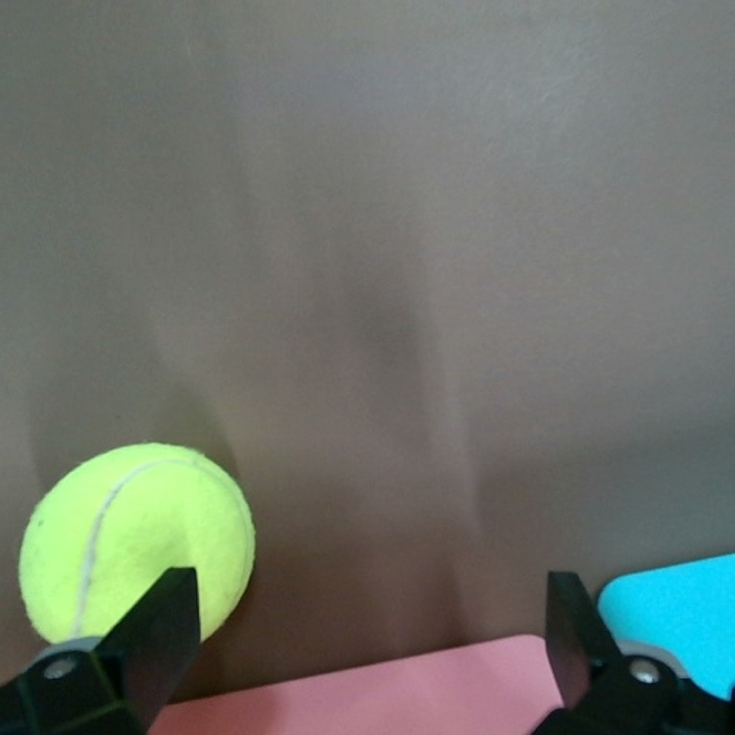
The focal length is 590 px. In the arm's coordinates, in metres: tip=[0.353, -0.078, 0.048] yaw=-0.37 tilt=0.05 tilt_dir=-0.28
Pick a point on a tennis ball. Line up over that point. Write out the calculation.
Tennis ball: pixel (146, 509)
Going straight down, the gripper lands at: (379, 517)
Gap right in the image ≈ -0.063 m
Gap up in the image ≈ 0.023 m
Image right, in the arm's axes = (cos(yaw), sin(yaw)) = (cos(-0.37), sin(-0.37)) = (0.932, -0.362)
Image up, in the arm's axes = (-sin(yaw), cos(yaw)) = (0.362, 0.932)
Move = gap right × image right + gap up × image up = -0.063 × (0.932, -0.362) + 0.023 × (0.362, 0.932) = (-0.050, 0.044) m
Goal = tip + move = (0.353, -0.078) + (-0.050, 0.044) = (0.303, -0.034) m
Length of the move = √((-0.050)² + 0.044²) = 0.067 m
Lined up before the move (within 0.02 m)? 0.067 ≥ 0.02, so no
